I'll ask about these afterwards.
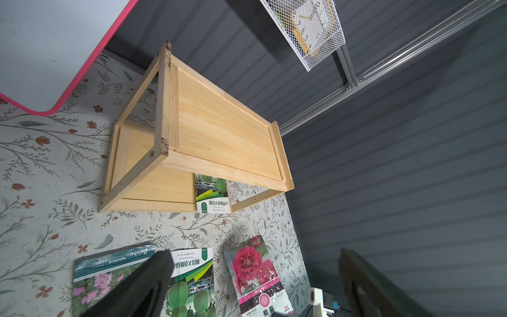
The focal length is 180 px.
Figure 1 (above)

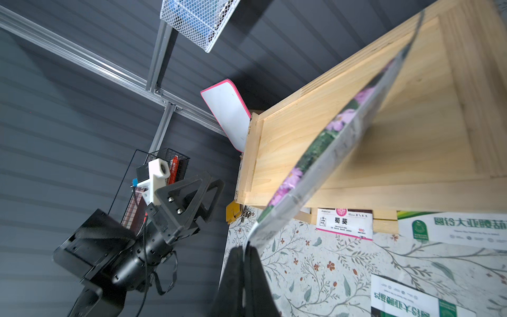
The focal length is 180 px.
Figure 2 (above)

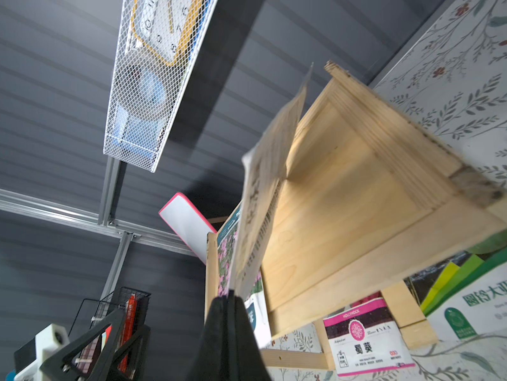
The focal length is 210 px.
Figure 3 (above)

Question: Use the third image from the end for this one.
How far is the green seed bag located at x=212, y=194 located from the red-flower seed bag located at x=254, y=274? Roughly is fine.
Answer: 21 centimetres

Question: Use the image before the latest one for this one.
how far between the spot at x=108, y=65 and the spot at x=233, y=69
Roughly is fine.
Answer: 46 centimetres

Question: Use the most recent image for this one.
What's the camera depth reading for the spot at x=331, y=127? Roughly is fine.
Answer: 22 centimetres

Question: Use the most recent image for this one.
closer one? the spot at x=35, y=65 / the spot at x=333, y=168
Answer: the spot at x=333, y=168

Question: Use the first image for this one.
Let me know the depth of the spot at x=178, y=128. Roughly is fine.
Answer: 23 centimetres

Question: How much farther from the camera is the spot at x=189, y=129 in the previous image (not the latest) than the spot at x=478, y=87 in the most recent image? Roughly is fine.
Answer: 48 centimetres

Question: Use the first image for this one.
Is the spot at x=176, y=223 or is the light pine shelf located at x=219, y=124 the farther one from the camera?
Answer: the spot at x=176, y=223

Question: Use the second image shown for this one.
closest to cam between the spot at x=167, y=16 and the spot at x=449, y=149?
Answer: the spot at x=449, y=149

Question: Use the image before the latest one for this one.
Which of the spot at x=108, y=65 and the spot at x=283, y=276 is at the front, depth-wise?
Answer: the spot at x=283, y=276

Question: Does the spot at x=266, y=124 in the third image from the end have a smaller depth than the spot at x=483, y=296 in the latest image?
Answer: no

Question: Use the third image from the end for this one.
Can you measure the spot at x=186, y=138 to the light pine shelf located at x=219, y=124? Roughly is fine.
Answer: 8 centimetres

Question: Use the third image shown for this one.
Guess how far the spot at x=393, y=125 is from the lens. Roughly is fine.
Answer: 16 centimetres

